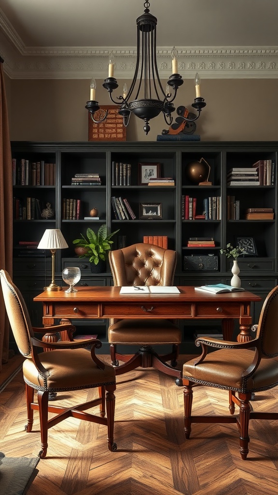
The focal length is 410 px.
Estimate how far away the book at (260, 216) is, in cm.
425.4
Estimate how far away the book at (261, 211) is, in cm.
425.4
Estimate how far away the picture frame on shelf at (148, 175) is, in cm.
453.9
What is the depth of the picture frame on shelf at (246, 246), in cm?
442.6
